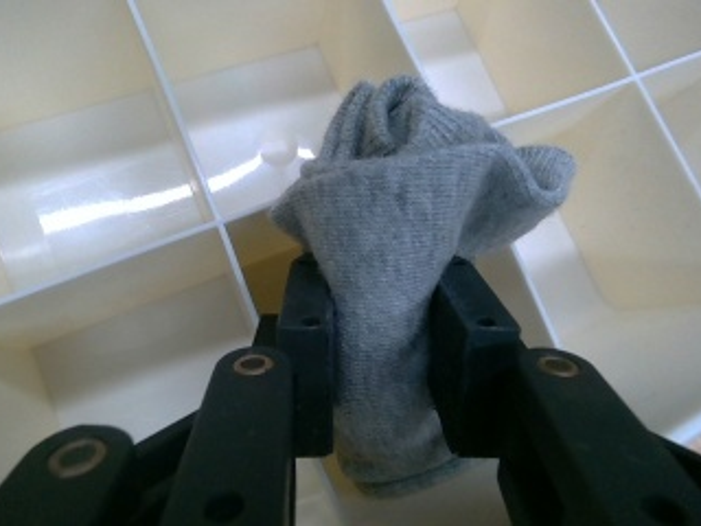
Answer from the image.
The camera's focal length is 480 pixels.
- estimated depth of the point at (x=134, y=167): 13.9cm.
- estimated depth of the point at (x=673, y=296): 14.0cm.
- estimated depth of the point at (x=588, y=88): 13.9cm.
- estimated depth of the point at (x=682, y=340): 11.6cm.
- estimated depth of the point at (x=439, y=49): 17.2cm.
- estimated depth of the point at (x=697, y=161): 17.3cm.
